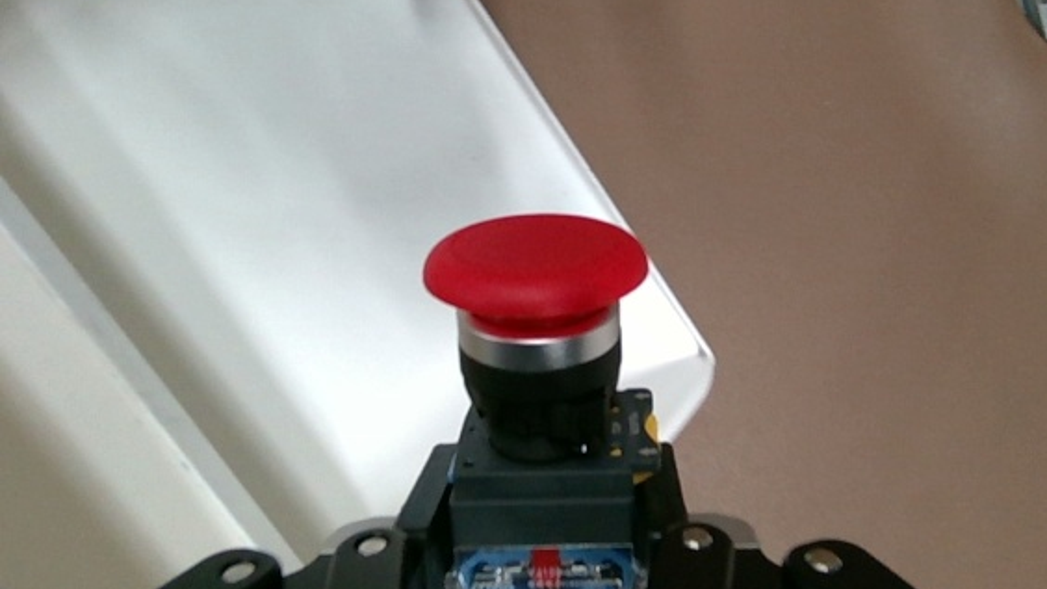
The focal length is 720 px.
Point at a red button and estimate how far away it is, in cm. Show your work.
Position in the image: (529, 275)
Endpoints: (424, 275), (645, 275)
Apparent size = 645 - 424 = 221 px
True size: about 4.0 cm
Distance = focal length * true size / apparent size = 720 * 4.0 / 221 = 13.0 cm
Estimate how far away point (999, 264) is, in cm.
43.4
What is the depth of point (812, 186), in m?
0.420
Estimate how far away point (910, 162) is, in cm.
42.5
